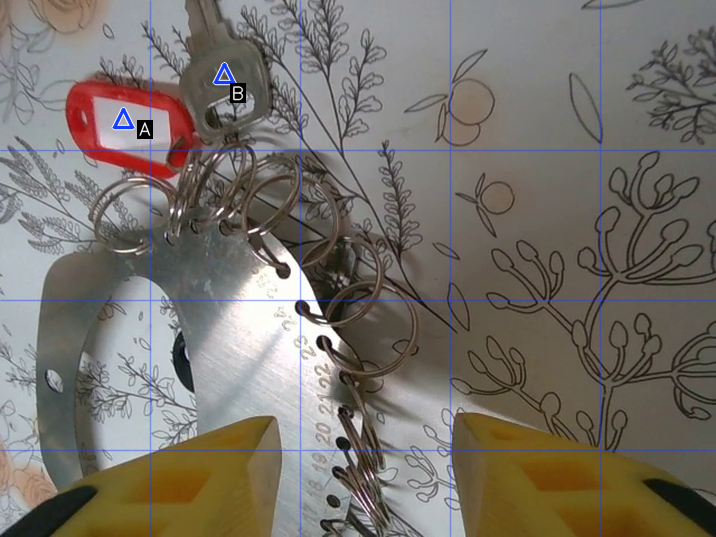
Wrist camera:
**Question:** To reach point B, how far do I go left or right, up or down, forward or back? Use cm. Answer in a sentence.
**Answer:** It needs 3.5 cm left, 7.0 cm up and 5.1 cm forward.

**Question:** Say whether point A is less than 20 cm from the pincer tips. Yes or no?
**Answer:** yes

